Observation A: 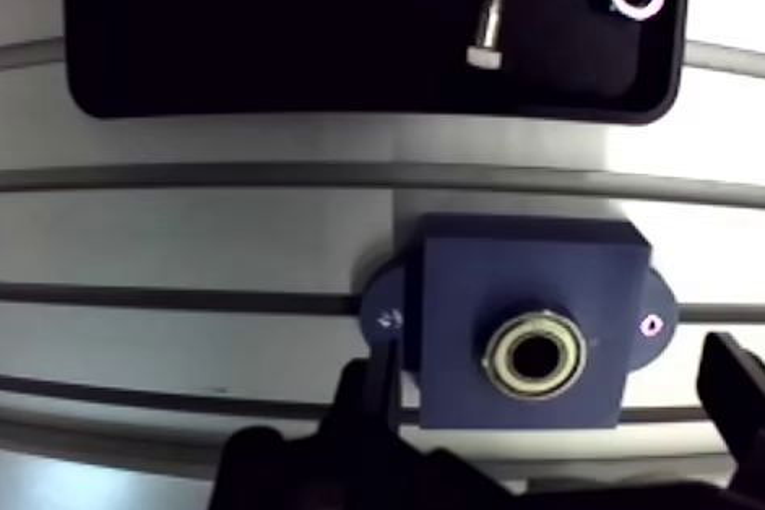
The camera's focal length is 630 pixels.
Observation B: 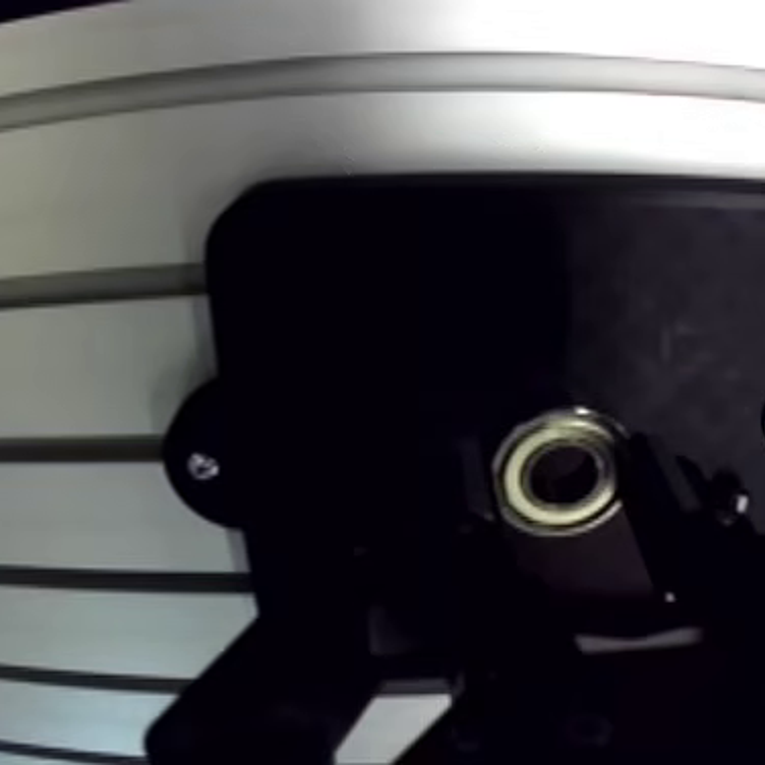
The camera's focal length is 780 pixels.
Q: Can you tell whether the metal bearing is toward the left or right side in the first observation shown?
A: right
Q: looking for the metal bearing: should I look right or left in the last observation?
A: right
